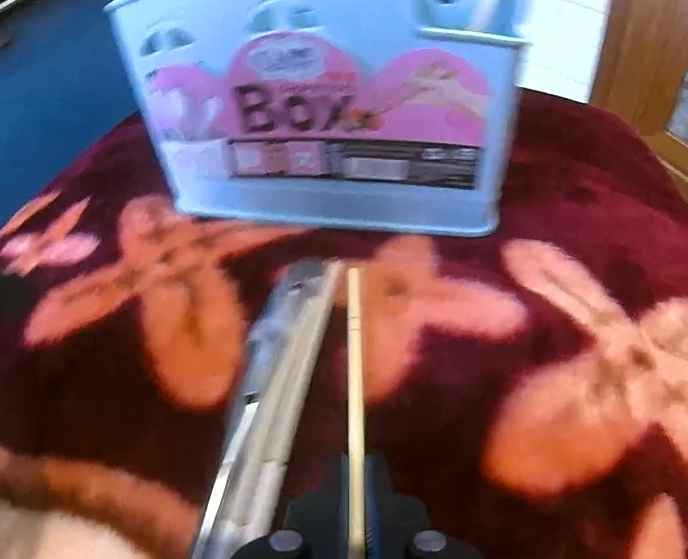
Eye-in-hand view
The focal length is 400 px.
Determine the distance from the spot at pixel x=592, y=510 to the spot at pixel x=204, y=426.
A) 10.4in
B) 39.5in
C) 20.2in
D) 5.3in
D)
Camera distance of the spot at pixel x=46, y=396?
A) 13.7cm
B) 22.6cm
A)
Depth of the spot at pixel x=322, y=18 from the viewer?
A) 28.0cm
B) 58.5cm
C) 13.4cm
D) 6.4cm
C)
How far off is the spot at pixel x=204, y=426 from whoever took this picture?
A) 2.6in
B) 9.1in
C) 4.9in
C)
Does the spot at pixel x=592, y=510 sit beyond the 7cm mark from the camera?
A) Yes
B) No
A)
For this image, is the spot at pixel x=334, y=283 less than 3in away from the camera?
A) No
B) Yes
A)
